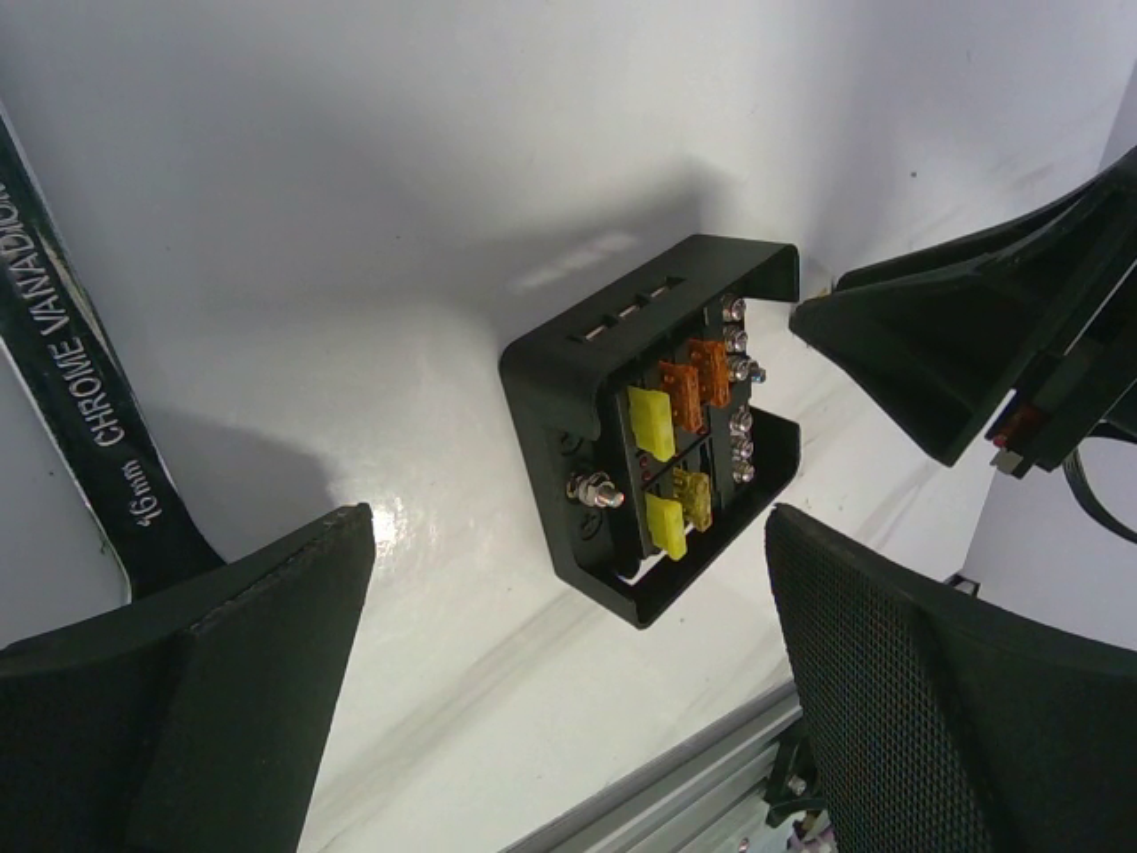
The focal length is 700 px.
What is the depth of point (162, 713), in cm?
7.5
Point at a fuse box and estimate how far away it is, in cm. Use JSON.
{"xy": [649, 446], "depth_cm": 17.9}
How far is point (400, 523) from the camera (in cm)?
16.8
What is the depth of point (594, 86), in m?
0.169
